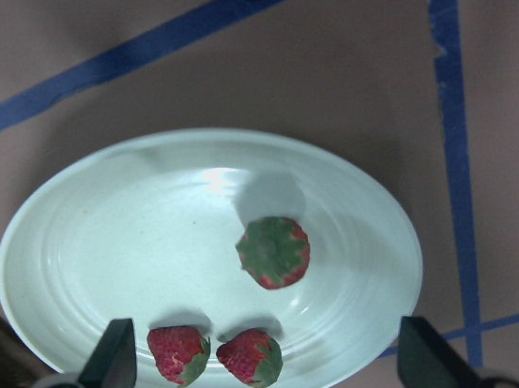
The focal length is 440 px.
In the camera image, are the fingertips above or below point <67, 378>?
Above.
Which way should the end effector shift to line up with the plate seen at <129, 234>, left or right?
Left.
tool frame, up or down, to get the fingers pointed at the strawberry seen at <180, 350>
Down.
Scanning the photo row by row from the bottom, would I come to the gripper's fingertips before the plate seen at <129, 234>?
Yes.
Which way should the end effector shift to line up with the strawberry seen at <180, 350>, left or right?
Left.
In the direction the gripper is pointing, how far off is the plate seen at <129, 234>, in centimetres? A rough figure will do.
5 centimetres.
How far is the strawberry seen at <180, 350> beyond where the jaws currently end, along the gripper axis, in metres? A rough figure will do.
0.07 metres.
